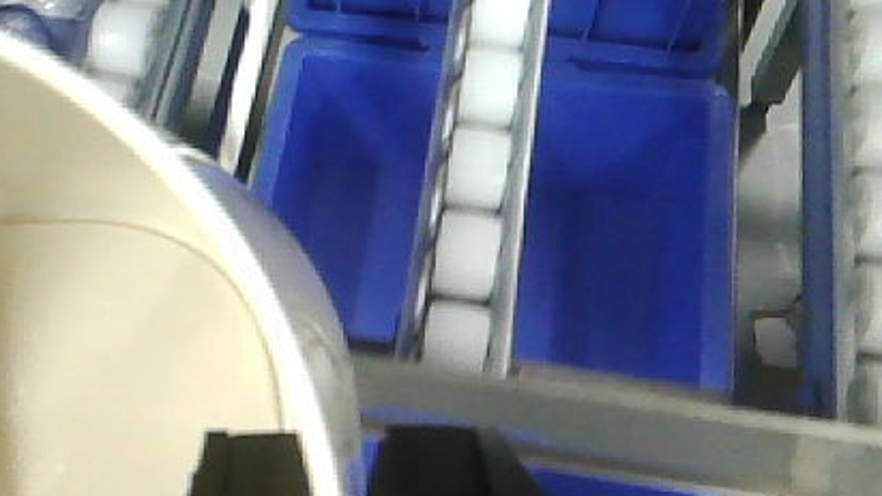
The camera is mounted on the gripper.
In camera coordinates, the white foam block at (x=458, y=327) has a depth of 37.9cm.
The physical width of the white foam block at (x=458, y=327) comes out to 2.4cm.
